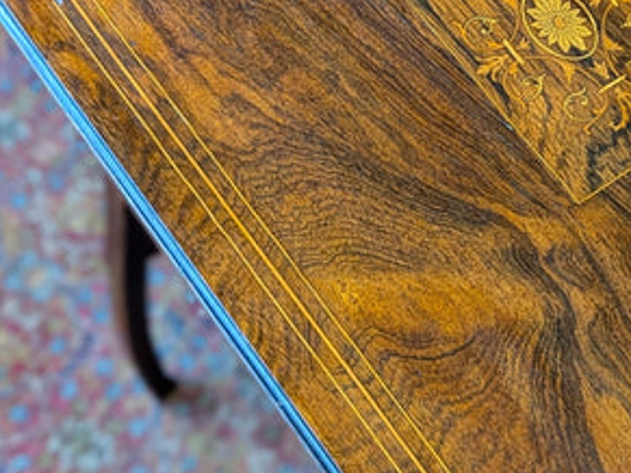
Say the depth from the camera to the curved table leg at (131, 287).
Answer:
193.2 cm
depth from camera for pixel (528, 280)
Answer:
154.5 cm
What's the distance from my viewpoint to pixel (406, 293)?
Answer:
153.8 cm
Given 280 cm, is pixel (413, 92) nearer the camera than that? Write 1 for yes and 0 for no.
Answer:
1
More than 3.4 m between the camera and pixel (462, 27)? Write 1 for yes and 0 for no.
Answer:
0
